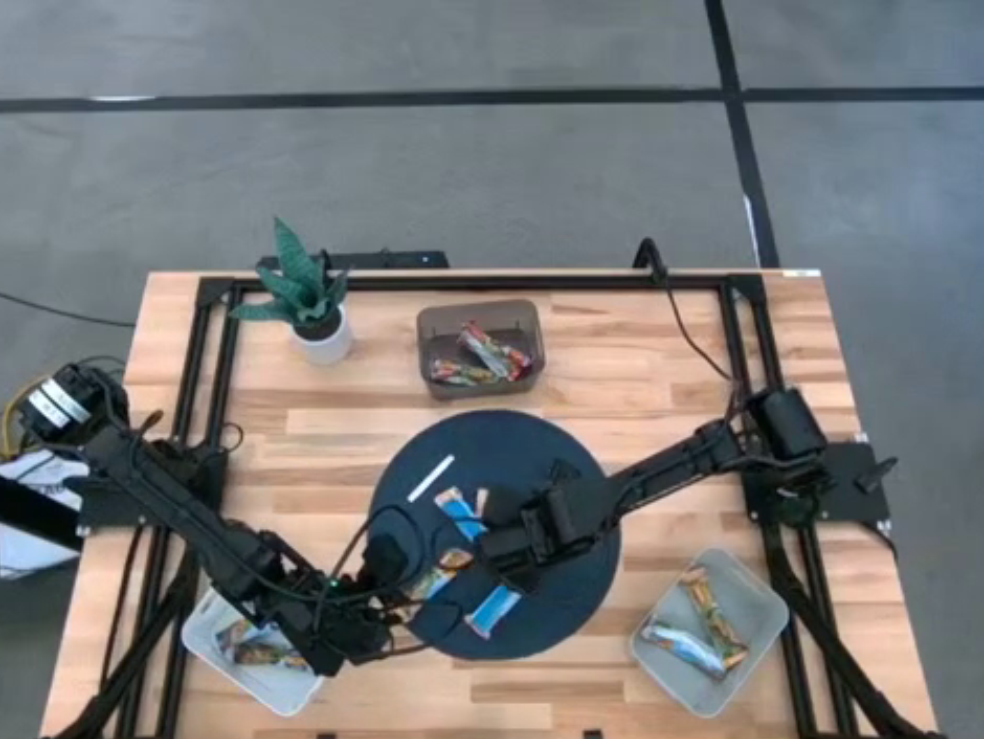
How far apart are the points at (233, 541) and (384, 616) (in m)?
0.189
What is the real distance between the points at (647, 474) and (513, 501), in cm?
22.7
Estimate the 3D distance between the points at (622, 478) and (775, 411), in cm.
17.1
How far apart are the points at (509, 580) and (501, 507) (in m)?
0.102
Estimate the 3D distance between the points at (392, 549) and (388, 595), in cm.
6.3
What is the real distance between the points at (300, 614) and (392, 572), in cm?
14.0
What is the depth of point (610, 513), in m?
0.716
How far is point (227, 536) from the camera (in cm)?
68.7
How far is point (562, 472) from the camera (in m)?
0.914
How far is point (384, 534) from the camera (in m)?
0.824
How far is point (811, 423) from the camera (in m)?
0.678
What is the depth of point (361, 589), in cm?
81.0
